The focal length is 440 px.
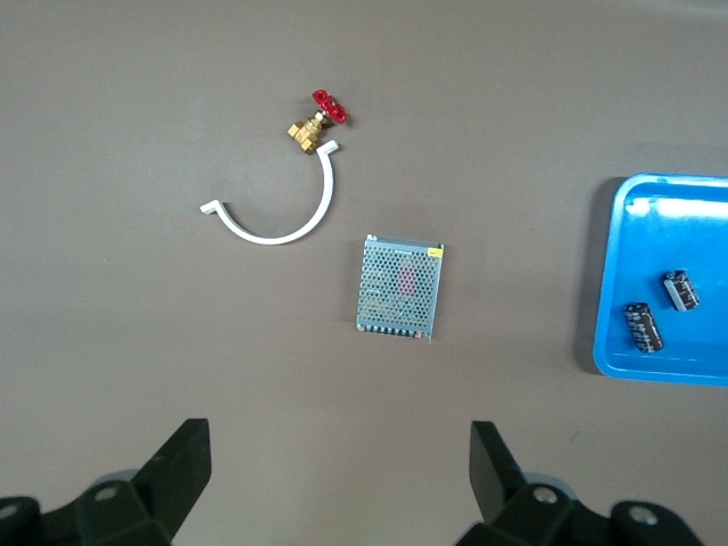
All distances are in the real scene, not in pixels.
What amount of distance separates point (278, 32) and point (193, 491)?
58.0cm

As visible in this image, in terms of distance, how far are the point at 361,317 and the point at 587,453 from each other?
375 millimetres

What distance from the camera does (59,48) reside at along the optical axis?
1.917 ft

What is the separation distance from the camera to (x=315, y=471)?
0.642m

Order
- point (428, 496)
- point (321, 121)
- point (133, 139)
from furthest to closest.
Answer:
point (428, 496) → point (133, 139) → point (321, 121)

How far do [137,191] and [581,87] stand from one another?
1.984 feet

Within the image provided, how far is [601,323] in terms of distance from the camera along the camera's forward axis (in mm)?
563

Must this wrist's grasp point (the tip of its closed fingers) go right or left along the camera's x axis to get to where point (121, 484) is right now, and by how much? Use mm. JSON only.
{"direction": "left", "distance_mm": 51}

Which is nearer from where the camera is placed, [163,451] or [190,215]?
[163,451]

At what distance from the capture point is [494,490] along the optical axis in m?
0.120

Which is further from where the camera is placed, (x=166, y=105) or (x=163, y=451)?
(x=166, y=105)

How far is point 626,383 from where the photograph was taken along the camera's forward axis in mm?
602

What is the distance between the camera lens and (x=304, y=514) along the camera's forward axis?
65.2cm

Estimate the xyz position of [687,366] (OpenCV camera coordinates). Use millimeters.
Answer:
(423, 118, 578)

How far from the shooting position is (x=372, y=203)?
0.589m

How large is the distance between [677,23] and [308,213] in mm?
517

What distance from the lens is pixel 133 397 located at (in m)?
0.642

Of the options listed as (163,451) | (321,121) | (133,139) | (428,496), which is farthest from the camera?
(428,496)

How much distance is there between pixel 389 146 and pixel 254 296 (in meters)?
0.275

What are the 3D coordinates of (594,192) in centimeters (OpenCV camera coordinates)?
(29.6, -11.1, 57.2)

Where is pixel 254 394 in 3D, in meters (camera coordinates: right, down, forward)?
(-0.163, 0.167, 0.631)

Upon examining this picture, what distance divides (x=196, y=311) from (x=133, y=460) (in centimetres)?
25.3

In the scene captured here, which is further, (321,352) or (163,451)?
(321,352)

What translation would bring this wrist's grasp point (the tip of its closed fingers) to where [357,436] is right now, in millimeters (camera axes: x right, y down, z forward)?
(-4, 165, 467)

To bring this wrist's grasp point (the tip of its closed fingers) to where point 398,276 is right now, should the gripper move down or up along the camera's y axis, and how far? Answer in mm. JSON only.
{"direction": "up", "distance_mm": 63}

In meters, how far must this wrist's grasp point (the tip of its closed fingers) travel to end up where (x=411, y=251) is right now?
0.409

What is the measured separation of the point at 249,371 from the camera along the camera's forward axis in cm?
62.7
